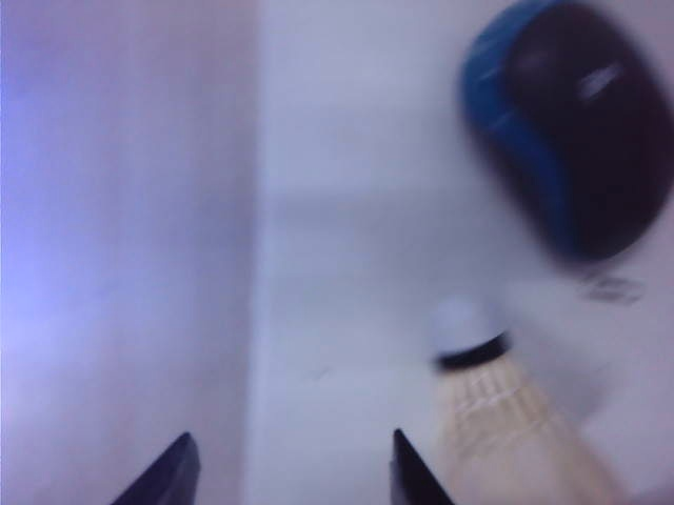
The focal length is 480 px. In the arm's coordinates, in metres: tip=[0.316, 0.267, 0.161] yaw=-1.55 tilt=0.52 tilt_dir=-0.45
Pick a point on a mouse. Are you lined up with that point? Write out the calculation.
Mouse: pixel (562, 94)
Spot straight below the gripper: (265, 330)
Error right in the picture ≈ 0.087 m
Error up in the picture ≈ 0.081 m
Picture right, in the arm's axes = (cos(yaw), sin(yaw)) = (cos(-1.55), sin(-1.55)) = (0.021, -1.000)
Picture up, in the arm's axes = (-sin(yaw), cos(yaw)) = (1.000, 0.021)
Move = error right * picture right + error up * picture up = 0.087 * (0.021, -1.000) + 0.081 * (1.000, 0.021) = (0.083, -0.085) m
Target = tip + move = (0.316, 0.267) + (0.083, -0.085) = (0.399, 0.182) m
Length of the move = sqrt(0.083^2 + (-0.085)^2) = 0.119 m
Lined up (within 0.02 m)? 0.119 >= 0.02, so no
